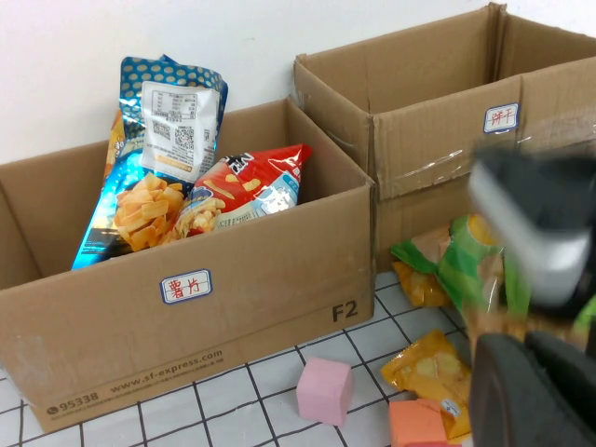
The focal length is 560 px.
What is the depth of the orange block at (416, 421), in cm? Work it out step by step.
Real span ≈ 3.6 cm
Edges: (390, 424), (441, 420)
Span in the image = sqrt((441 - 390)^2 + (424 - 420)^2) = 51 px
Distance from the camera = focal length * real span / span in the image = 560 * 3.6 / 51 = 39.5 cm
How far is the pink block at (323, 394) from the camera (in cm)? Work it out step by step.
Real span ≈ 4.8 cm
Edges: (317, 420), (332, 361)
Span in the image = sqrt((332 - 317)^2 + (420 - 361)^2) = 61 px
Distance from the camera = focal length * real span / span in the image = 560 * 4.8 / 61 = 44.1 cm
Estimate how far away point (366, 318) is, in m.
0.536
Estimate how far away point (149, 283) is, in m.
0.420
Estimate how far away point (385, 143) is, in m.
0.489
